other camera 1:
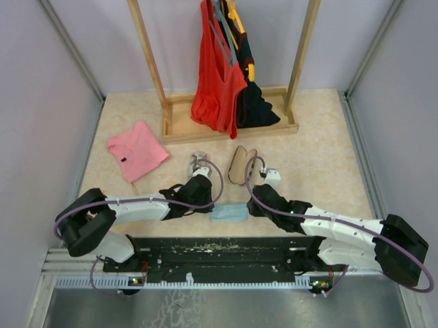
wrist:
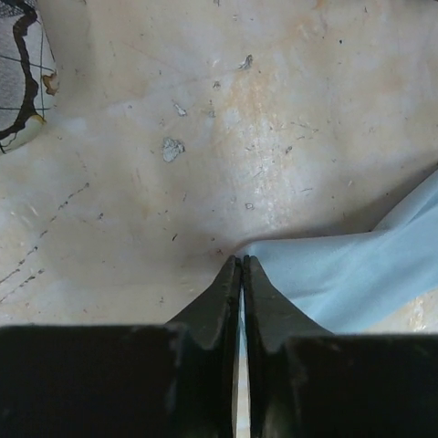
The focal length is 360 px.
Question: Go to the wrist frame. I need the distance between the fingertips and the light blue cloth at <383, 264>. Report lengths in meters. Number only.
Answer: 0.075

